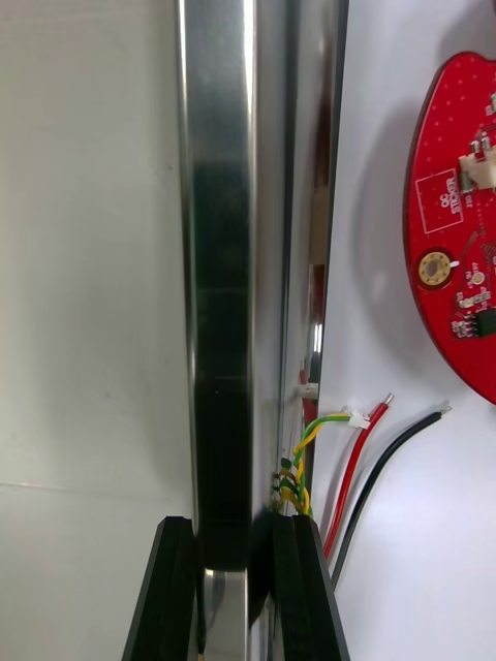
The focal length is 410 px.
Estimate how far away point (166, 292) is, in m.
0.10
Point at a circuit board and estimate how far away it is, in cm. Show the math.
Position in the image: (460, 227)
Edges: (449, 59), (449, 364)
Apparent size = 364 − 59 = 305 px
Real size ≈ 5.4 cm
Depth = focal length × real size ÷ apparent size = 410 × 5.4 ÷ 305 = 7.3 cm
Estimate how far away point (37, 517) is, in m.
0.12
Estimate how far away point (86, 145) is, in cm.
8.6
